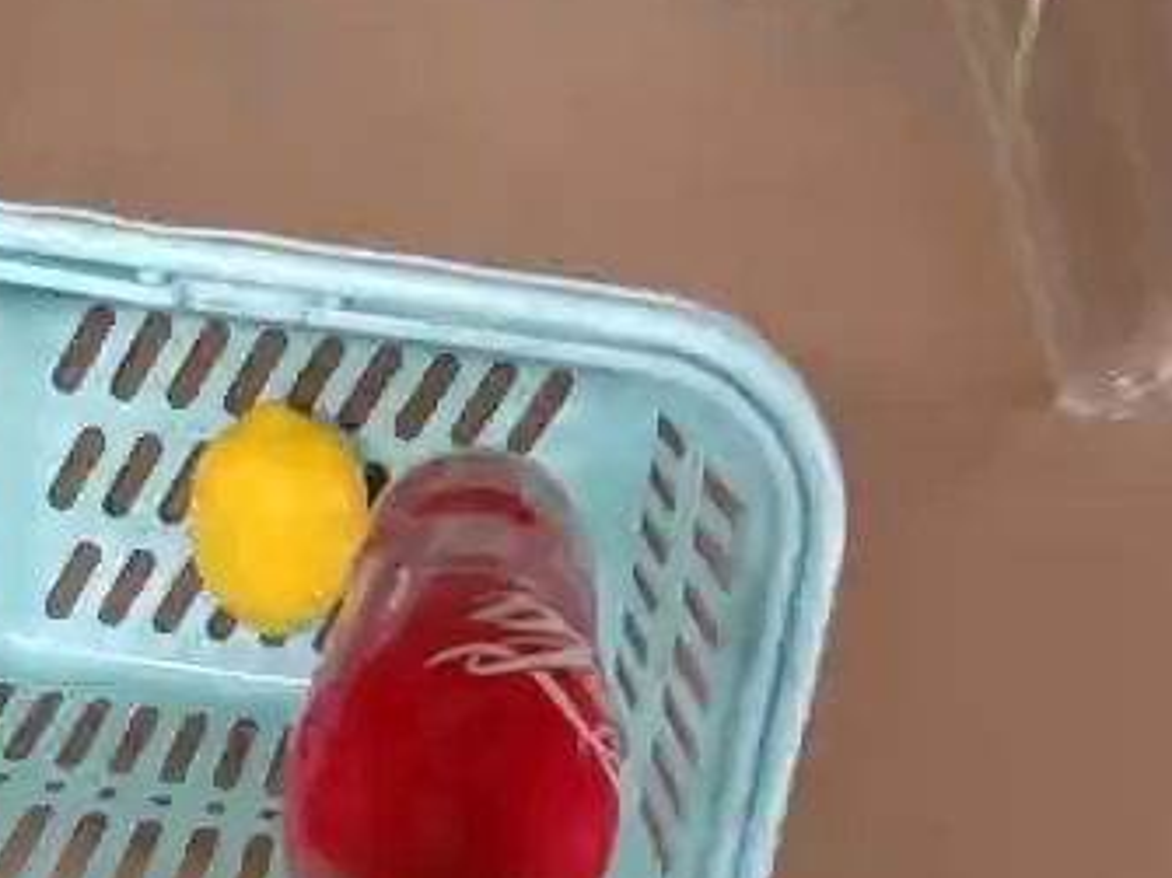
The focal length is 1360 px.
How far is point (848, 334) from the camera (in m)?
0.513
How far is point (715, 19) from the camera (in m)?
0.479
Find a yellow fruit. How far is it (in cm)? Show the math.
Location: (281, 519)
Edges: (225, 613), (319, 425)
Apparent size = √((319 - 225)² + (613 - 425)²) = 210 px
True size ≈ 7.7 cm
Distance = focal length · true size / apparent size = 1360 · 7.7 / 210 = 49.9 cm
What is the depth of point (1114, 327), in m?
0.512
